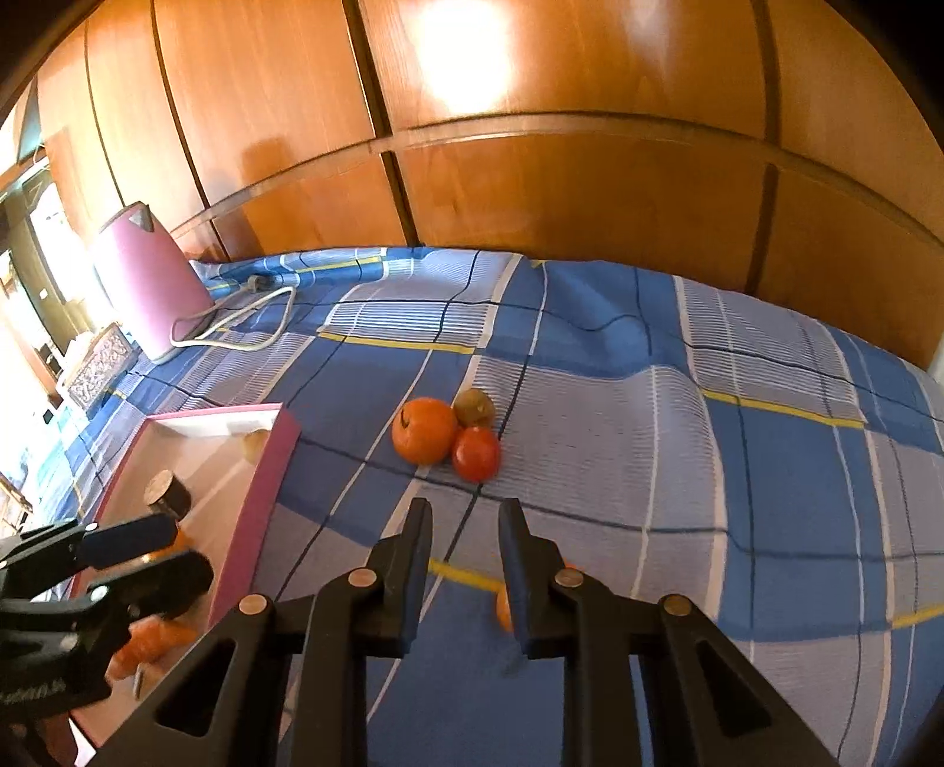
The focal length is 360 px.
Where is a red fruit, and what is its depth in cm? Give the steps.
Position in the image: (477, 453)
Opposite edges: (476, 426), (476, 483)
Size in pixels = 483 - 426 = 57 px
Real size ≈ 3.0 cm
Depth = focal length · real size / size in pixels = 360 · 3.0 / 57 = 18.9 cm
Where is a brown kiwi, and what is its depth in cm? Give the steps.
Position in the image: (474, 407)
Opposite edges: (452, 407), (495, 408)
Size in pixels = √((495 - 452)² + (408 - 407)²) = 43 px
Real size ≈ 2.5 cm
Depth = focal length · real size / size in pixels = 360 · 2.5 / 43 = 20.9 cm
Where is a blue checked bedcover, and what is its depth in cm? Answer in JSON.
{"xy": [738, 472], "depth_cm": 16.7}
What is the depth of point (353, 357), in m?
0.30
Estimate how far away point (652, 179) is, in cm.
24.7
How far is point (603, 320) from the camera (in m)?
0.26
